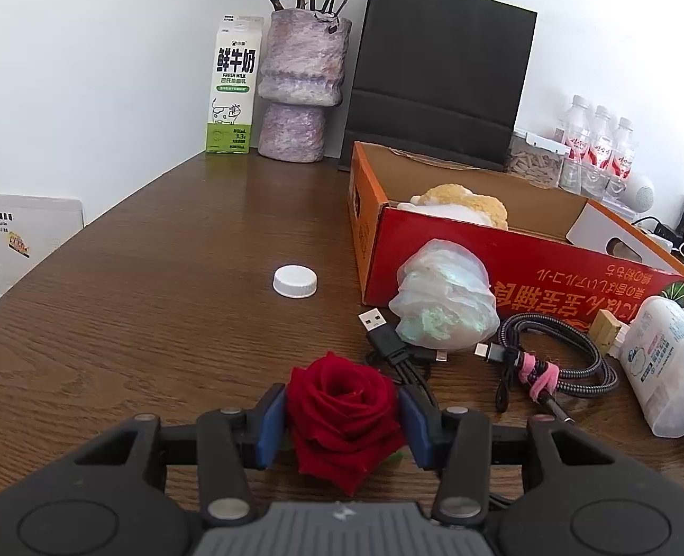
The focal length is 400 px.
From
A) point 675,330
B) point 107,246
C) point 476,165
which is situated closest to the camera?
point 675,330

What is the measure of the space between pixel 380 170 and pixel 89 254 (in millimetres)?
318

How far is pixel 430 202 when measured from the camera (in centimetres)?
38.4

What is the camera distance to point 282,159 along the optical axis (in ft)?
1.95

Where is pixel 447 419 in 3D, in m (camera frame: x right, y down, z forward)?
(0.030, 0.039, 0.103)

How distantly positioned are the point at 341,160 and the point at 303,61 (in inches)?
6.43

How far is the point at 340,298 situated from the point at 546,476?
0.21m

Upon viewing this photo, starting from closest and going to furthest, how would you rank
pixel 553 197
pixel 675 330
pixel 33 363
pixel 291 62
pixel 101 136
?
pixel 33 363, pixel 675 330, pixel 553 197, pixel 291 62, pixel 101 136

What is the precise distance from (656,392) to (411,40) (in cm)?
53.8

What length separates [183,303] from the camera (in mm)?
239

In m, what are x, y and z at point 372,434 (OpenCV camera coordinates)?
(0.010, 0.053, 0.127)

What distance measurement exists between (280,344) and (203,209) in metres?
0.22

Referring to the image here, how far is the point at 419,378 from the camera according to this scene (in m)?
0.20

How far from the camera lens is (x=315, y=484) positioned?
14.6 cm

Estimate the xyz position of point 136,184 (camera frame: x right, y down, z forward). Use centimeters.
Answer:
(-43.1, -19.9, 73.4)

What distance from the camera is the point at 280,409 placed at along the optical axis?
0.12 metres

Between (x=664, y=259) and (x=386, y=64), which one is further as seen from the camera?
(x=386, y=64)

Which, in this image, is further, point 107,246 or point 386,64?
point 386,64

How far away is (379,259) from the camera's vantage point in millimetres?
247

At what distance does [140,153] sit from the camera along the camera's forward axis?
0.70 meters

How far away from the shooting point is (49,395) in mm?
152

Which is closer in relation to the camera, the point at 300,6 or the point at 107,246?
the point at 107,246

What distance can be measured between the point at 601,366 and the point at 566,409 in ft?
0.18
